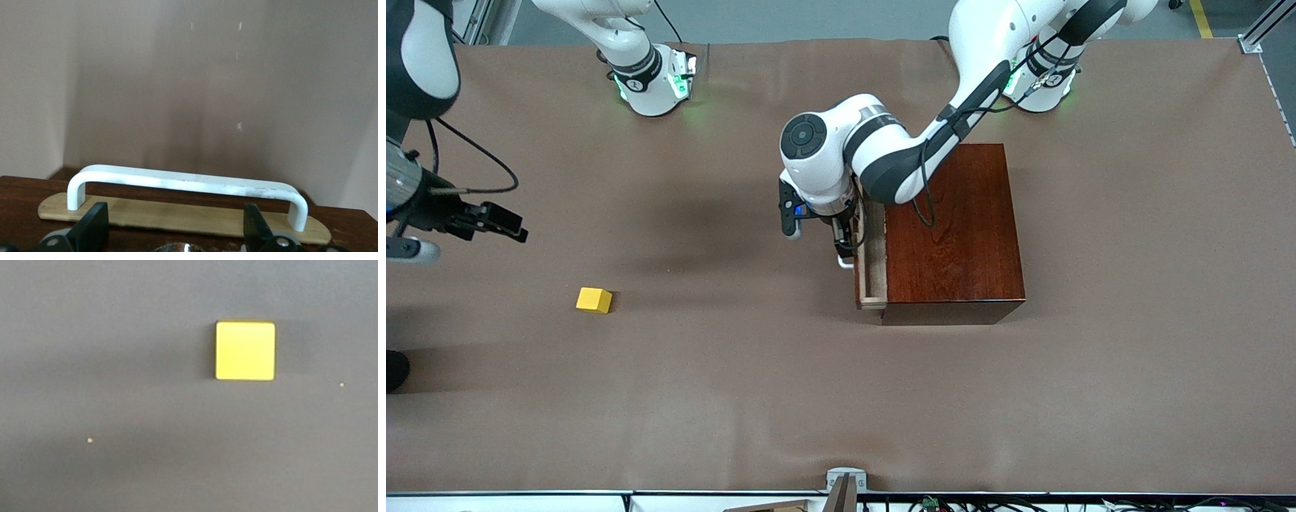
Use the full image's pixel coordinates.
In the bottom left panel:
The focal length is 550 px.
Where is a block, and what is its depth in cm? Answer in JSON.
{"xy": [245, 351], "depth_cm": 47.1}
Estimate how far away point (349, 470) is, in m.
0.523
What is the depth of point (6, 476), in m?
0.538
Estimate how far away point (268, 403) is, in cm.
51.8
